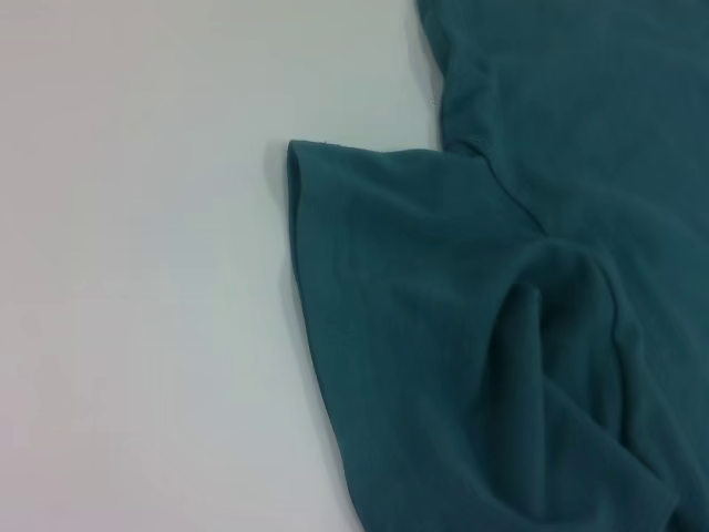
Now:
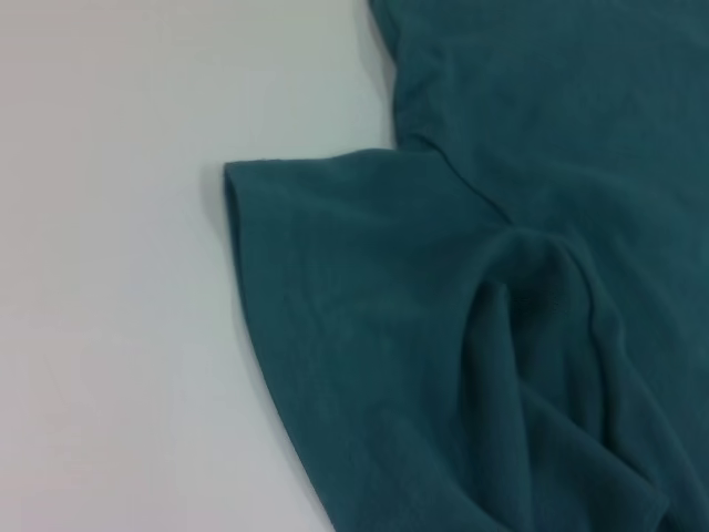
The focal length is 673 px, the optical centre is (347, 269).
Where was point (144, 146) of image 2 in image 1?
[215, 118]
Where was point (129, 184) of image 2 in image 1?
[200, 150]
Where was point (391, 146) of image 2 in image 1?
[438, 149]
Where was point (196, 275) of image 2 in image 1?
[257, 239]
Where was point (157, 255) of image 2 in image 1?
[223, 217]
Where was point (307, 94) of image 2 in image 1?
[362, 91]
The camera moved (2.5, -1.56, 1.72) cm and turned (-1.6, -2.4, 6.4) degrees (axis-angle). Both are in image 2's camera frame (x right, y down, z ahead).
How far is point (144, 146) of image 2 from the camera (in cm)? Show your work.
Same point in image 1: (215, 118)
Lens distortion: small
With the camera's turn undone = (215, 118) rotated by (1.6, 2.4, -6.4) degrees = (226, 114)
Disparity in x = 226 - 144 = 82 px
Pixels from centre = 226 - 347 = -121 px
Depth = (focal length * move right - pixels from centre * move ahead) / disparity = (673 * 2.5 - (-121) * 1.72) / 82 = (1682.5 - (-208.12)) / 82 = 1890.62 / 82 = 23.1 cm
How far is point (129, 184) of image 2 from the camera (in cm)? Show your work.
Same point in image 1: (200, 150)
Lens distortion: small
With the camera's turn undone = (200, 150) rotated by (1.6, 2.4, -6.4) degrees = (215, 147)
Disparity in x = 215 - 129 = 86 px
Pixels from centre = 215 - 347 = -132 px
Depth = (focal length * move right - pixels from centre * move ahead) / disparity = (673 * 2.5 - (-132) * 1.72) / 86 = (1682.5 - (-227.04)) / 86 = 1909.54 / 86 = 22.2 cm
